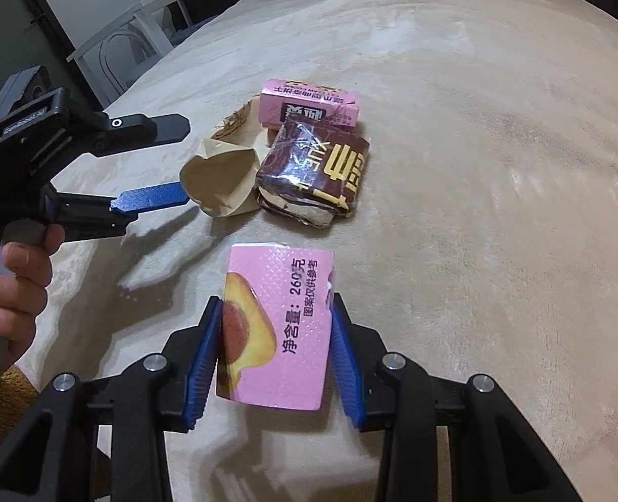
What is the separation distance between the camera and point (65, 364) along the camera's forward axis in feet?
0.62

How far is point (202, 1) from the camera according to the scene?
4.684 ft

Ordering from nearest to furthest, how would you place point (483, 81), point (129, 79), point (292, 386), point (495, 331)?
1. point (292, 386)
2. point (495, 331)
3. point (483, 81)
4. point (129, 79)

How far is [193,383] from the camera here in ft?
0.24

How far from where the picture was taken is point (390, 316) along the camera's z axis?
0.15 metres

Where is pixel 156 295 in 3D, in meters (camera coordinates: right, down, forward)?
(-0.108, 0.033, 0.202)

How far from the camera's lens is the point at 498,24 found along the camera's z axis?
29.6cm

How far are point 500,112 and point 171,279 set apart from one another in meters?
0.29

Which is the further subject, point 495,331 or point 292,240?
point 292,240

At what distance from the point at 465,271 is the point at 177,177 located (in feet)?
0.83

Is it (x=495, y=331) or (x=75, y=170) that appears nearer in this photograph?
(x=495, y=331)

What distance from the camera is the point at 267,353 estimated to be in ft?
0.35

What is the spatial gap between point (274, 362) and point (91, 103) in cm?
168.4

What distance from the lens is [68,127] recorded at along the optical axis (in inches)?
4.04

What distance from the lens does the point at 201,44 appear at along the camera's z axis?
0.65 meters

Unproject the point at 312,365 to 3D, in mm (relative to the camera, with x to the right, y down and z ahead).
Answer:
(2, 41, 106)

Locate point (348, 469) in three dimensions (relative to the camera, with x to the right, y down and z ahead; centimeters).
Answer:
(2.1, 9.9, 11.5)

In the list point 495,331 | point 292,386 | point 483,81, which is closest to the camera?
point 292,386

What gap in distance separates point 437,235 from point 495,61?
9.69 inches

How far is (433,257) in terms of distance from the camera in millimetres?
153

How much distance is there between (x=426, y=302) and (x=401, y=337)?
0.82 inches

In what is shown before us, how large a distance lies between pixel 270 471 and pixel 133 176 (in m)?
0.32

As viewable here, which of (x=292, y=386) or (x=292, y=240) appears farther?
(x=292, y=240)
